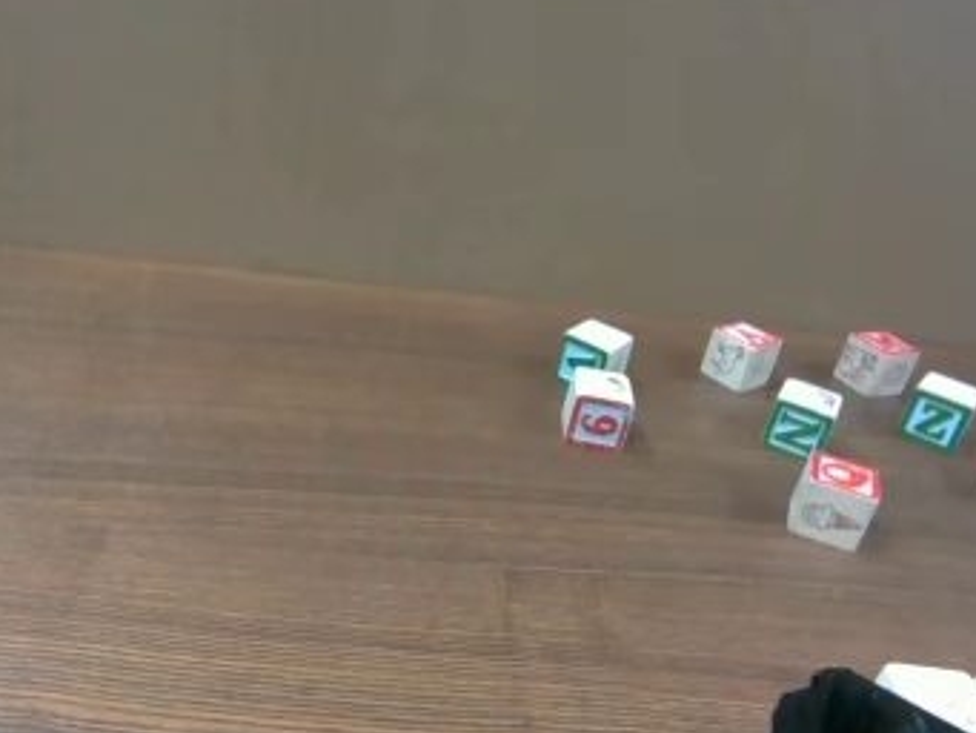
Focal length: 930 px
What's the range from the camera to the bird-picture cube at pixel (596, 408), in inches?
Roughly 18.5 in.
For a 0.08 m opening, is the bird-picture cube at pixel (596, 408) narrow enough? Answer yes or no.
yes
